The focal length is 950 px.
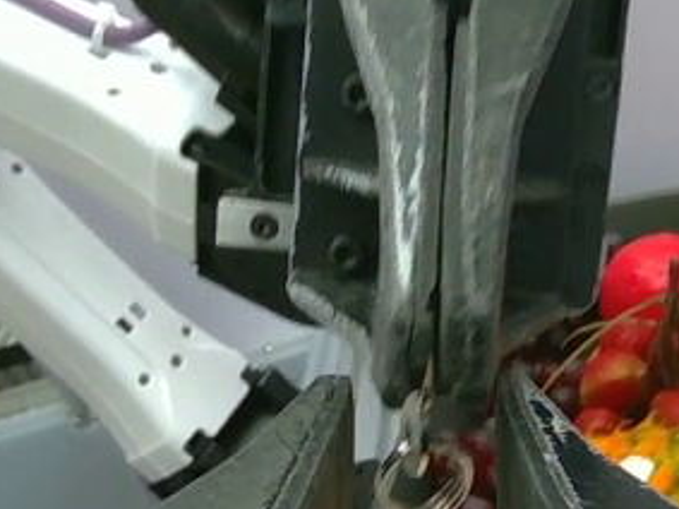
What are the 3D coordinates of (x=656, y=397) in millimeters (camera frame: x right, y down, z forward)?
(163, 74, 472)

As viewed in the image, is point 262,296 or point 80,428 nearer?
point 262,296

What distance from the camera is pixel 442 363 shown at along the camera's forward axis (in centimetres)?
10.9

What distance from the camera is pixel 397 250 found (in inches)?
4.50

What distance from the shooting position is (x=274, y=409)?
1.585ft

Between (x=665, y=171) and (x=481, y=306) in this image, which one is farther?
(x=665, y=171)

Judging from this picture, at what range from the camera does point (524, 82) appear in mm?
135

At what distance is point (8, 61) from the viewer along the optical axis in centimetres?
33.9

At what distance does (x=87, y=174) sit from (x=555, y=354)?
0.338m

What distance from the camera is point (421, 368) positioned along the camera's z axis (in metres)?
0.109

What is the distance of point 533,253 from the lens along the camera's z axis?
178 millimetres

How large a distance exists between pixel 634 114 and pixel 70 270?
42.0 cm

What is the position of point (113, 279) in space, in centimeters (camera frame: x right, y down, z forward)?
(-10.5, 1.2, 45.7)

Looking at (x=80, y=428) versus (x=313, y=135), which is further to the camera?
(x=80, y=428)

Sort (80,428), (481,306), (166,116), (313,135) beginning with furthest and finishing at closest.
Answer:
1. (80,428)
2. (166,116)
3. (313,135)
4. (481,306)

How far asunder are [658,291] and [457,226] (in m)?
0.446

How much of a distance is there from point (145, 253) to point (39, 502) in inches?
8.37

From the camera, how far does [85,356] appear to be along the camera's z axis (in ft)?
1.459

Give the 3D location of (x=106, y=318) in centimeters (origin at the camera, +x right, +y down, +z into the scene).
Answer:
(-10.7, 3.0, 44.7)

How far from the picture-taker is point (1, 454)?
2.787 feet

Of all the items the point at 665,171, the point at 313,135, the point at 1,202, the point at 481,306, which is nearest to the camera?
the point at 481,306

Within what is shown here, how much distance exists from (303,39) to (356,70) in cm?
1.5
